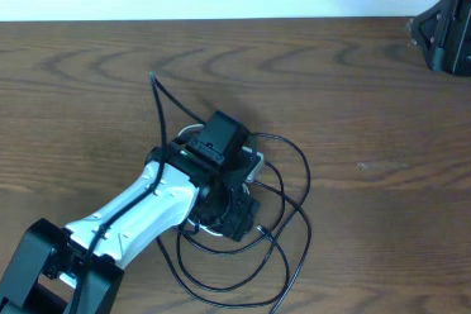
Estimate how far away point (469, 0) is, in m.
0.49
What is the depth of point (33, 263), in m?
0.49
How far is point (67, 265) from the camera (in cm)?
52.0
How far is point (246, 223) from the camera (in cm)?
81.4
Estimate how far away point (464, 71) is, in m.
0.52
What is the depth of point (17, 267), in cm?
49.8
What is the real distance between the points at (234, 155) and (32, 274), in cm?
34.0
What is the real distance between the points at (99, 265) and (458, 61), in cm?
36.3
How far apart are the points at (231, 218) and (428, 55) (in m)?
0.34
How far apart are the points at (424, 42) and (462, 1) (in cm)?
6.6
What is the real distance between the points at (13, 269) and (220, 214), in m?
0.36
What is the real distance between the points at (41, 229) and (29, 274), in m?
0.04
